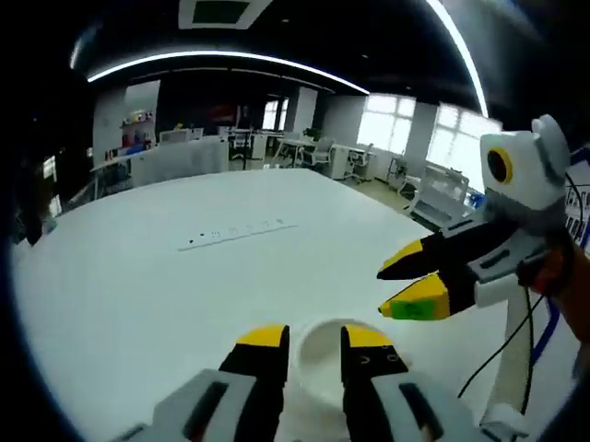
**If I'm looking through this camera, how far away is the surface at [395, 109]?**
155.4 inches or so.

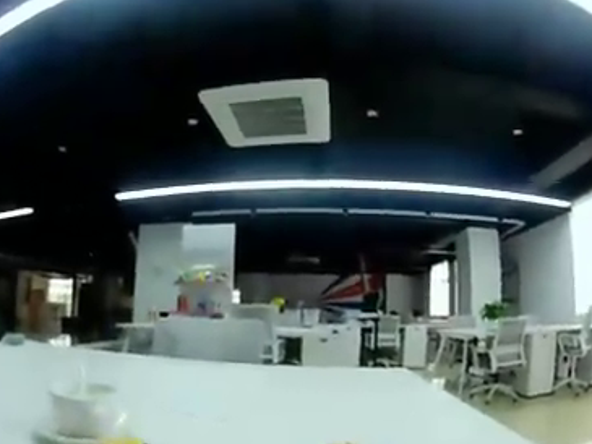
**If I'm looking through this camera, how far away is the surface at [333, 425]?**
19.0 inches or so.

